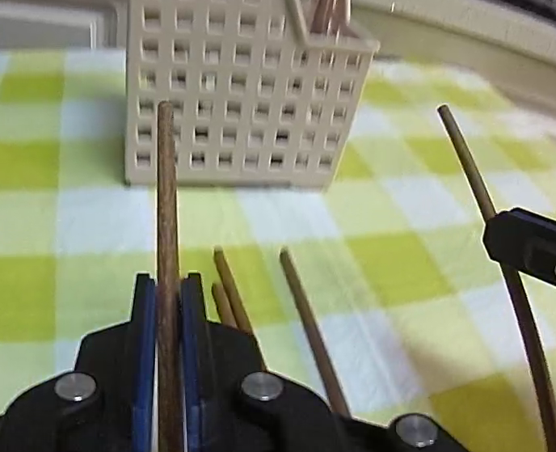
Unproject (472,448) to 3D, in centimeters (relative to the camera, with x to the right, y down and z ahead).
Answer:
(9.9, 10.8, 21.3)

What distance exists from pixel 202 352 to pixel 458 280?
0.251 m

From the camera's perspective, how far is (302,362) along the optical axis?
235mm

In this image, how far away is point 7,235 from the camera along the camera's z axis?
24.9 cm

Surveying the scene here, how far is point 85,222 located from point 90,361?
20.4 centimetres

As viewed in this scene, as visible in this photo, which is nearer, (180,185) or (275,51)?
(275,51)

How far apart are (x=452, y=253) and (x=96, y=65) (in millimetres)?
347

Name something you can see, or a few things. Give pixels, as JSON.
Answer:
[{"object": "chopstick", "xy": [170, 251]}]

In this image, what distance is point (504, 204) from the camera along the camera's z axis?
1.256ft

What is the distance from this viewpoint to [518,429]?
22.5 cm

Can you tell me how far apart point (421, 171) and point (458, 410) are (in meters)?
0.213

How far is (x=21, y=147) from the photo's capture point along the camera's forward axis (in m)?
0.310

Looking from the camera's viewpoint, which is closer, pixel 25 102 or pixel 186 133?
pixel 186 133

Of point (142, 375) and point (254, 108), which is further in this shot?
point (254, 108)

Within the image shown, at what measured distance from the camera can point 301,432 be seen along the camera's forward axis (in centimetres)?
7.1

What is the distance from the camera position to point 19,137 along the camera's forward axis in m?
0.319

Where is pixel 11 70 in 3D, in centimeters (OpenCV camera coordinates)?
(-23.9, -14.0, 39.1)

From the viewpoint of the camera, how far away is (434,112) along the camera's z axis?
490 millimetres
